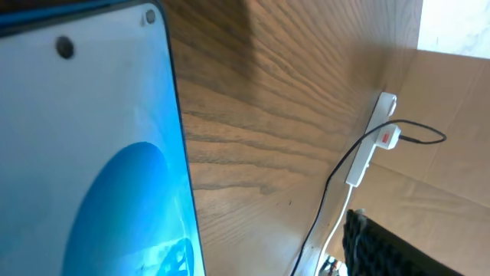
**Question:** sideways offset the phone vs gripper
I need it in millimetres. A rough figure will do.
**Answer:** 41mm to the left

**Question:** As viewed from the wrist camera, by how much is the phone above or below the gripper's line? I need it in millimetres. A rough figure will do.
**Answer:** 23mm up

